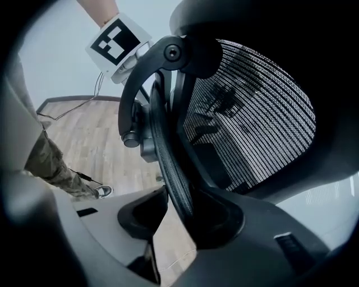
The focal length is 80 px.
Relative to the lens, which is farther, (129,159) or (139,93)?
(129,159)

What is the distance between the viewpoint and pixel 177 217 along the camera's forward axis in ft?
2.318

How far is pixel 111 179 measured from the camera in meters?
0.669

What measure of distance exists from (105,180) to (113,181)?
0.088m

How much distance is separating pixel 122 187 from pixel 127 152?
40.3 cm

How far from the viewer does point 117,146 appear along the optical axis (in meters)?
0.886

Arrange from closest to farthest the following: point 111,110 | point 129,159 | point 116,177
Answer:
point 116,177 → point 129,159 → point 111,110

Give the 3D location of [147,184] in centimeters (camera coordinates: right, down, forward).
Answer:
(-34.4, 44.0, 81.5)

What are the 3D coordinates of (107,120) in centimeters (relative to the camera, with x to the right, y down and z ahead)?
(-105.7, -32.2, 99.9)

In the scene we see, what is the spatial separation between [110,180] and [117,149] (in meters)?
0.376

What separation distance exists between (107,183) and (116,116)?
38.18 inches

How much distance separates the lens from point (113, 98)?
4.010ft

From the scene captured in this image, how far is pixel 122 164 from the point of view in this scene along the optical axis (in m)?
0.813

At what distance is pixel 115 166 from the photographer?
0.761m

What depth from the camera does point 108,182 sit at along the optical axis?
2.114 feet

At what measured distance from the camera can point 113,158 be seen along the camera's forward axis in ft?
2.598

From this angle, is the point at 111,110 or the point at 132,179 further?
the point at 111,110

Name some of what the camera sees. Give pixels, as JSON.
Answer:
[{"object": "mesh", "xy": [253, 111]}]
